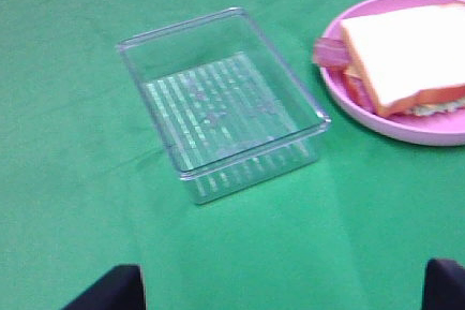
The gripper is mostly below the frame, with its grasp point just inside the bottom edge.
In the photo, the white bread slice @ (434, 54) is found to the right of the gripper.
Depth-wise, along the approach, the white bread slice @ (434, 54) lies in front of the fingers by 38.2 cm.
